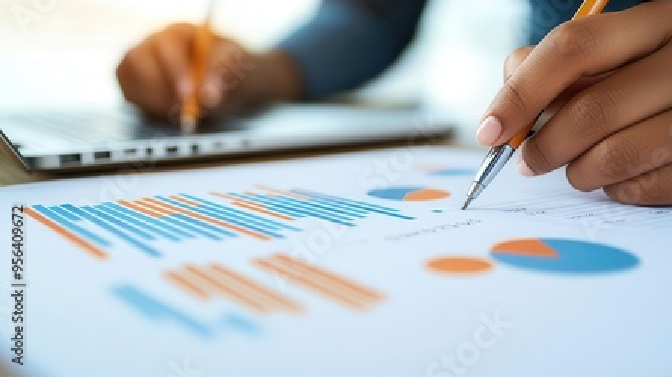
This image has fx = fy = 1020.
[request] Does the pen @ (197, 74) stretch wider than 0.8 inches? (Y/N)
[reply] N
